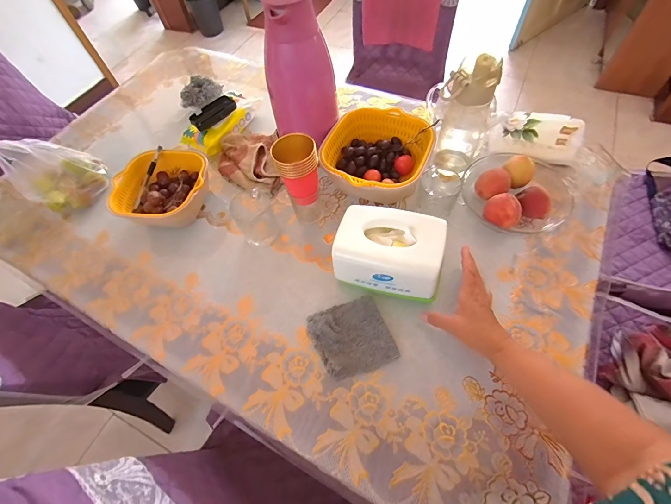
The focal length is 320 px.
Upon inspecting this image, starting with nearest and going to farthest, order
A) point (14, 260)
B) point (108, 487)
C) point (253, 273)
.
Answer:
point (108, 487), point (253, 273), point (14, 260)

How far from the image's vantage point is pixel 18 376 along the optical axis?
1.912 ft

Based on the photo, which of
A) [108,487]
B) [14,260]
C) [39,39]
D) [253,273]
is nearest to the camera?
[108,487]

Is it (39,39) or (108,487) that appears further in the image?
(39,39)

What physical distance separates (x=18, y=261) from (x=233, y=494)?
0.622 m

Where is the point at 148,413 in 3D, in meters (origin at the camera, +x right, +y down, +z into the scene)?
(-0.574, 0.497, 0.986)

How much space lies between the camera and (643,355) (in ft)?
2.198

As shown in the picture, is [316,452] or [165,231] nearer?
[316,452]

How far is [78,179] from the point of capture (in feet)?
2.264

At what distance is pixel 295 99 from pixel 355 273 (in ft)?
1.163

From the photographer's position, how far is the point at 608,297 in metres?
0.820

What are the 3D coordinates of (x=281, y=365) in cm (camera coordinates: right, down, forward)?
(-8.7, 18.2, 51.3)

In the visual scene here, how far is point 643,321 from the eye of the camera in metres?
0.783

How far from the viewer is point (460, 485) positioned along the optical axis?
1.364ft

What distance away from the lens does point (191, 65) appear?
997 millimetres

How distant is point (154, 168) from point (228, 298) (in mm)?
334

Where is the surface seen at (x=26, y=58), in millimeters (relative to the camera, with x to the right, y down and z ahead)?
(-1691, -1059, 1754)

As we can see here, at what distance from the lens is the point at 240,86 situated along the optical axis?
3.001ft

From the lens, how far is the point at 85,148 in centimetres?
82.4

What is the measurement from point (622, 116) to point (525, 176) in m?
1.803

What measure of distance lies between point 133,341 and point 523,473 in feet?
2.027

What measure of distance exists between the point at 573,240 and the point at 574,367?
0.757ft

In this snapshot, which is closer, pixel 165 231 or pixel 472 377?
pixel 472 377
